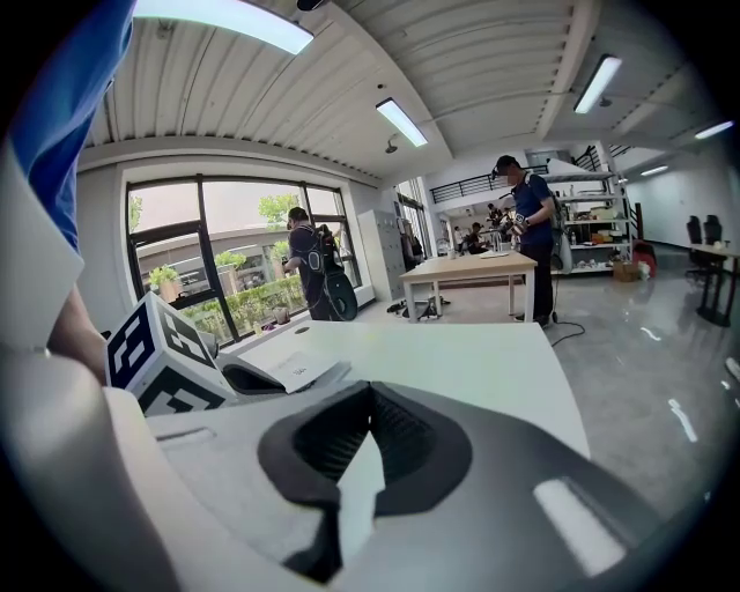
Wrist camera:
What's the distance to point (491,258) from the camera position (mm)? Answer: 1321 millimetres or so.
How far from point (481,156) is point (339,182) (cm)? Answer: Best guess: 304.6 centimetres.
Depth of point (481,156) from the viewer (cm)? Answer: It's about 270.0 centimetres away.
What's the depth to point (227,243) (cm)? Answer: The camera is 182.0 centimetres from point (227,243).
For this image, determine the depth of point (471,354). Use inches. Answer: It's roughly 11.3 inches from the lens.
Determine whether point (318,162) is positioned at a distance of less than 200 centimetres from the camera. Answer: No
